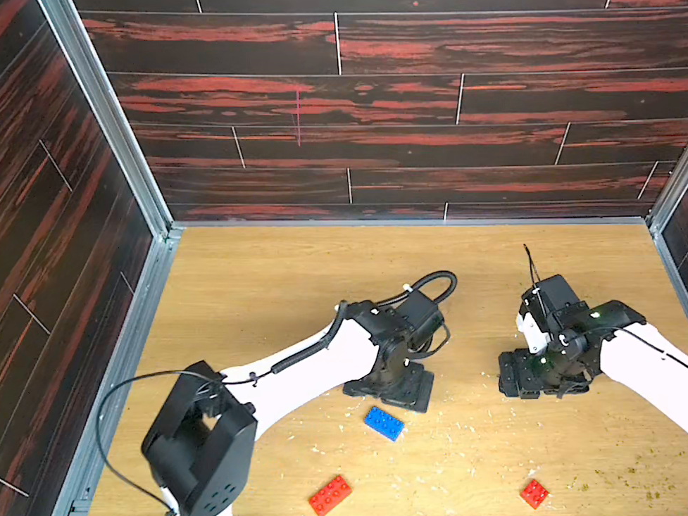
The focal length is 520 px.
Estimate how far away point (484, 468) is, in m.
0.87
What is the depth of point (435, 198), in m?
1.19
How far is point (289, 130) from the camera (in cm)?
104.3
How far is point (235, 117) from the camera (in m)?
1.01
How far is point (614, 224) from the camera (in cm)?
123.1
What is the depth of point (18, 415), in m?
0.78
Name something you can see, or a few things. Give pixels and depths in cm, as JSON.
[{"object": "red lego brick", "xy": [333, 494], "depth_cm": 82.9}, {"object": "blue lego brick", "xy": [377, 420], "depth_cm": 90.3}, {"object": "red small lego brick", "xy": [535, 494], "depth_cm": 82.5}]
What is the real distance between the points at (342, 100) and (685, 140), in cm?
72.2
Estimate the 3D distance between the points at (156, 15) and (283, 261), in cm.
52.8
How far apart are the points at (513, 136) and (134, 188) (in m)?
0.82
